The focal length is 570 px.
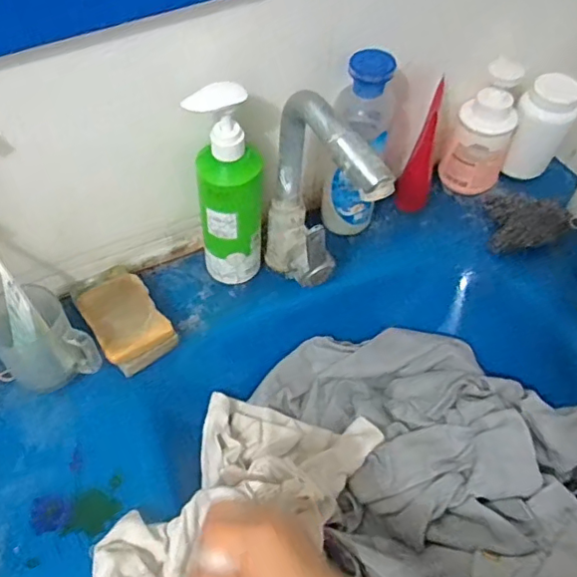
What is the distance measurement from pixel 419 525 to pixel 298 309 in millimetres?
262

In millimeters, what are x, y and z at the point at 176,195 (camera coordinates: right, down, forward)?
(-129, -105, 637)

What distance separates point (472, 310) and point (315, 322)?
0.182 meters

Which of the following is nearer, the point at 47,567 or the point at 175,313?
the point at 47,567

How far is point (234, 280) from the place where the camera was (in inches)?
25.77

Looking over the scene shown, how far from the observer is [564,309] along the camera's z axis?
0.663 meters

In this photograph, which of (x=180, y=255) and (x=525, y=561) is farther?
(x=180, y=255)

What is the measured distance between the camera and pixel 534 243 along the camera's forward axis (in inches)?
26.69

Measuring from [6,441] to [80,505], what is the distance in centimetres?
10.3

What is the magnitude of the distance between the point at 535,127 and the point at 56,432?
0.624 meters

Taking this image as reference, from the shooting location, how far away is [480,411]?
610 mm

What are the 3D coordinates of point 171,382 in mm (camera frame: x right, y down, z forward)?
(-127, 101, 605)

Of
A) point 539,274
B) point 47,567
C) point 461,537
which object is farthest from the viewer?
point 539,274

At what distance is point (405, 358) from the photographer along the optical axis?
670mm

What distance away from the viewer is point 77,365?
569 mm

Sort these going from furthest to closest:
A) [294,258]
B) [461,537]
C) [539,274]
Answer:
[539,274] > [294,258] > [461,537]

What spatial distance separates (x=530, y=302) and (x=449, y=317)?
0.282ft

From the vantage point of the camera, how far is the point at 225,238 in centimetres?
58.3

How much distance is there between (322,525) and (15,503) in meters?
0.286

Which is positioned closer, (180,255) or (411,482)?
(411,482)

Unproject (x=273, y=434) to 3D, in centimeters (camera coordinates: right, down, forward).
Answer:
(-1.9, 15.9, 62.3)

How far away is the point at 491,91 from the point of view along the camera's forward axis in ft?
2.128

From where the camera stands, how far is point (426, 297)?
2.319 ft
